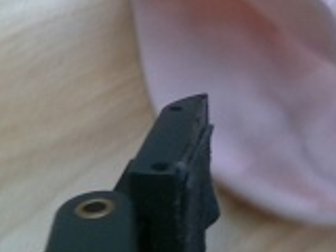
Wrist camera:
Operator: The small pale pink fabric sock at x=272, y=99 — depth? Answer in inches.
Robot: approximately 5.9 inches
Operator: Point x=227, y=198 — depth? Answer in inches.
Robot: approximately 5.2 inches
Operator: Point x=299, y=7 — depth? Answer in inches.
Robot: approximately 5.2 inches
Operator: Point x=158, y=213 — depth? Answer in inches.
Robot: approximately 2.9 inches
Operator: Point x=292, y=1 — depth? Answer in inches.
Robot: approximately 5.2 inches
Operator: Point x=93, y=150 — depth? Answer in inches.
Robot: approximately 5.4 inches
